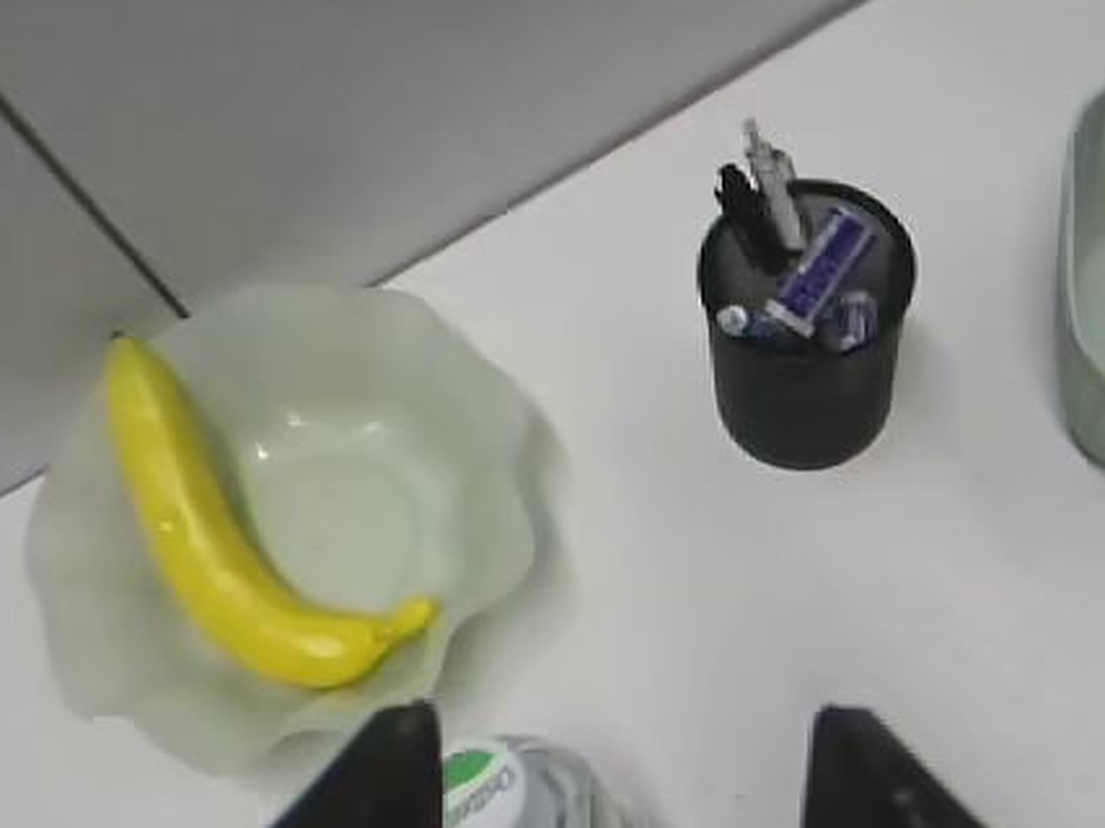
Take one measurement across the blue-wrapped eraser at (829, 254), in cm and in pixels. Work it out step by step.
Real size ≈ 5.3 cm
Opposite edges: (786, 325), (854, 216)
Size in pixels = √((854 - 786)² + (325 - 216)²) = 128 px
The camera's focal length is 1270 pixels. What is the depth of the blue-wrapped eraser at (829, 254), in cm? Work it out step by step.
Distance = focal length × real size / size in pixels = 1270 × 5.3 / 128 = 52.6 cm
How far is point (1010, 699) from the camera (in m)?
0.51
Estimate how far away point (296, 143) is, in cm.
53.3
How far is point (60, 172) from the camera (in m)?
0.48
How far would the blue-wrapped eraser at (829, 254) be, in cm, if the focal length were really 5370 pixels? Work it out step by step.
Distance = focal length × real size / size in pixels = 5370 × 5.3 / 128 = 222.4 cm
